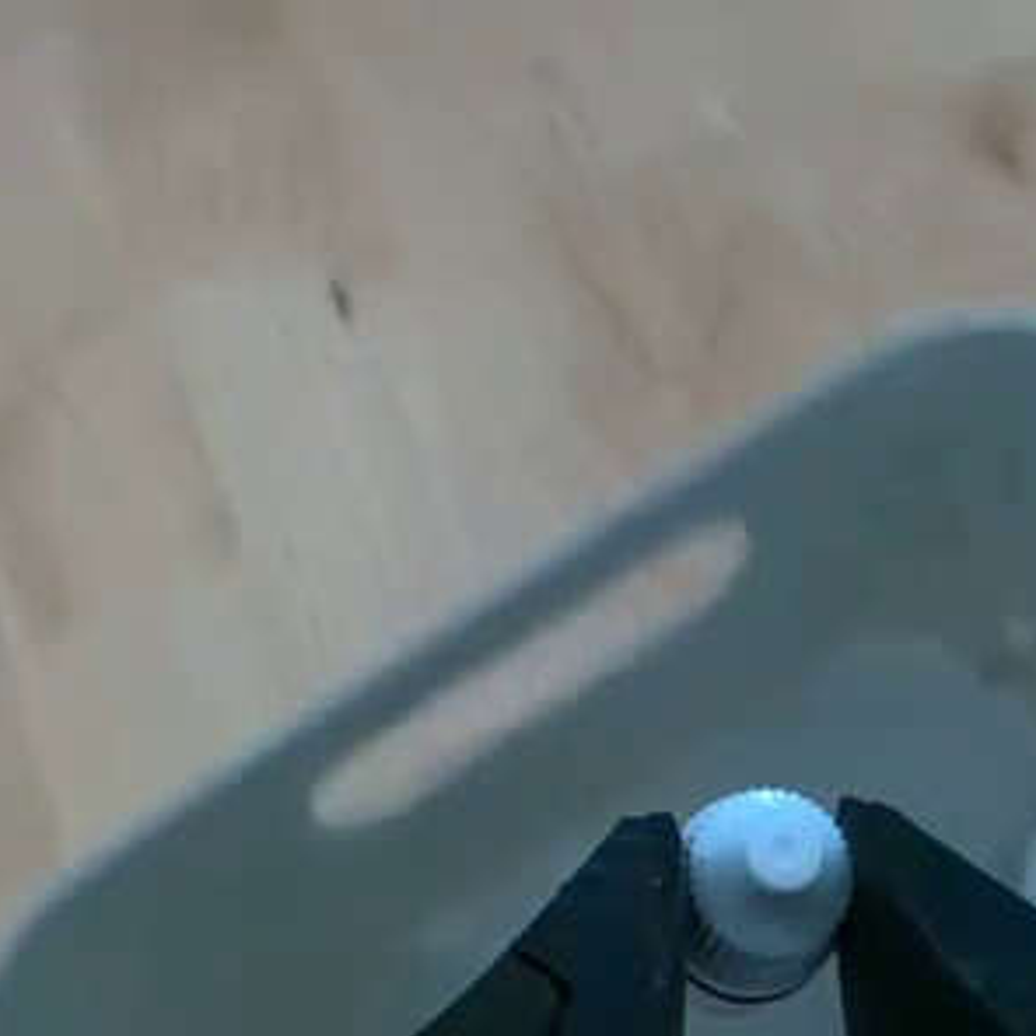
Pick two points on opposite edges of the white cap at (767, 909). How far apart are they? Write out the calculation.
Real span ≈ 1.8 cm
Endpoints: (764, 789), (770, 995)
Span in the image = √((770 − 764)² + (995 − 789)²) = 206 px
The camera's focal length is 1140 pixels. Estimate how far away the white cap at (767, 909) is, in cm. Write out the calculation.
Distance = focal length × real span / span in the image = 1140 × 1.8 / 206 = 10.0 cm
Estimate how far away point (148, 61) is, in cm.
23.7
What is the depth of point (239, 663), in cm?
19.5
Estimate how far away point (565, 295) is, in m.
0.208
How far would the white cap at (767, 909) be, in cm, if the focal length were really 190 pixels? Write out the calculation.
Distance = focal length × real span / span in the image = 190 × 1.8 / 206 = 1.7 cm
